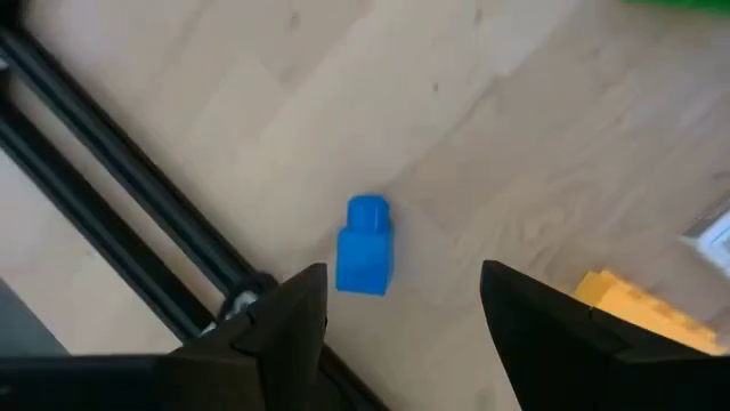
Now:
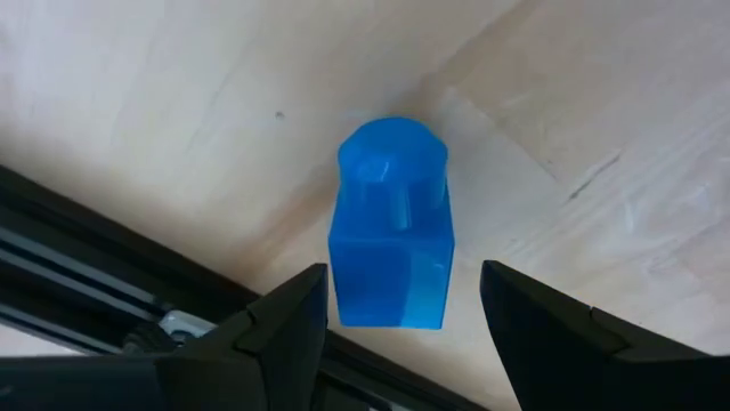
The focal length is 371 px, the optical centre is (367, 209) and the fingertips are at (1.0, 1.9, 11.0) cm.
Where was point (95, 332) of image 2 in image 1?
[187, 306]
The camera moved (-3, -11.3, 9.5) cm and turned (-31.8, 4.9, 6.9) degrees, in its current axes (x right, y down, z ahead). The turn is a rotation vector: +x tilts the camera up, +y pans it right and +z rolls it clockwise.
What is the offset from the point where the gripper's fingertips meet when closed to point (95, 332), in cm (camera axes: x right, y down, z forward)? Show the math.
In image 1: (187, 306)
Lens distortion: small
With the camera's turn undone = (187, 306) rotated by (31.8, -4.9, -6.9) degrees = (147, 119)
Parallax in y = 119 - 332 = -213 px
Pixels from centre = 119 - 209 = -90 px
Depth = (focal length × move down - pixels from centre × move ahead) / parallax = (371 × (-11.3) - (-90) × 9.5) / (-213) = (-4192.3 - (-855)) / (-213) = -3337.3 / (-213) = 15.7 cm
Right of the camera ≈ -11.7 cm
Down from the camera ≈ 5.3 cm
From the fingertips = (right, down, depth) - fingertips = (-11.7, 5.3, 15.7) - (1.0, 1.9, 11.0) = (-12.7, 3.4, 4.7) cm
Would closing now pinch that exact spot? no
